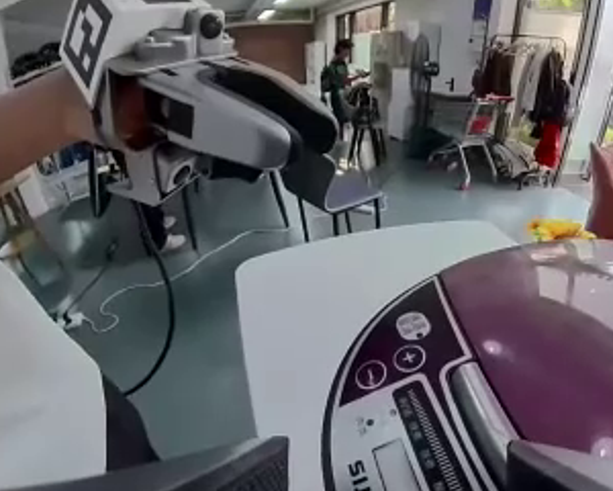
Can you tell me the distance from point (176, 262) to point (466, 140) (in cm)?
272.9

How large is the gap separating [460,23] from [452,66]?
566 mm

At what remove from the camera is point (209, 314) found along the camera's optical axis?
1.754 metres

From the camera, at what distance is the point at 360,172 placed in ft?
11.012

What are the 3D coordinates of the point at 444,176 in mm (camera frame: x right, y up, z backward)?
(1417, 767, -3058)

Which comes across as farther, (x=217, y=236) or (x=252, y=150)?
(x=217, y=236)

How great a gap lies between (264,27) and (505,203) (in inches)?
217.50

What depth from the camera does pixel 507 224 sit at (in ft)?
7.140

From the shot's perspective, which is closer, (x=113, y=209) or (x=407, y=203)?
(x=407, y=203)

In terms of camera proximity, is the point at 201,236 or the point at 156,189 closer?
the point at 156,189

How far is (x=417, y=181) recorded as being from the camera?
119.59 inches

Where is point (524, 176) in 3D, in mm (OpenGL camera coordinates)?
(2199, 801, -2704)

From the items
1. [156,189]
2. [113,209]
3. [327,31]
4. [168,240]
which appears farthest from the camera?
[327,31]

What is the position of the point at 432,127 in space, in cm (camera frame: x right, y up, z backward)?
(132.3, 134.9, -319.5)

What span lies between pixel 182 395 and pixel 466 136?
303.5cm

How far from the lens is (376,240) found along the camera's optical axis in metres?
0.652

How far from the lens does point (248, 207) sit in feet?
9.184

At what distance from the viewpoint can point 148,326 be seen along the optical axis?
1727mm

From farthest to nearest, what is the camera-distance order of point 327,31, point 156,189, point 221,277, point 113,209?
point 327,31 > point 113,209 > point 221,277 > point 156,189

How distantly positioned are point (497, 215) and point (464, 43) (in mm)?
2495

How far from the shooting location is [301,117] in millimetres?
214

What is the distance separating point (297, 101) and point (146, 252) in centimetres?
248.4

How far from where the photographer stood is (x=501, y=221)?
2.216 meters
